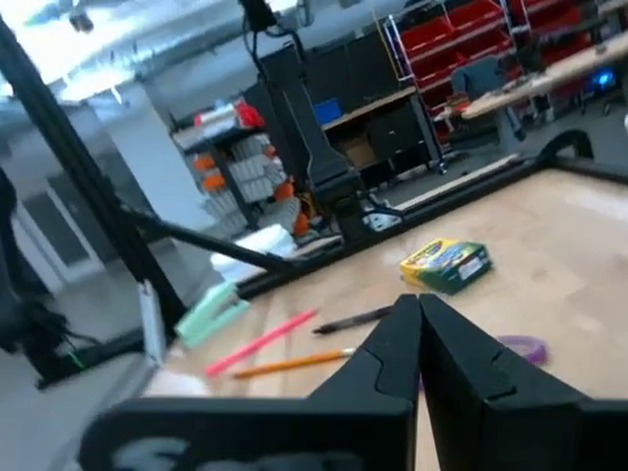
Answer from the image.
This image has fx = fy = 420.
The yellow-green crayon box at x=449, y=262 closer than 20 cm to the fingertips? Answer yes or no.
No.
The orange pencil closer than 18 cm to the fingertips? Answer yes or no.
No.
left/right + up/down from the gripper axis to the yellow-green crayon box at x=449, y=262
Right: 7.7 cm; down: 14.7 cm.
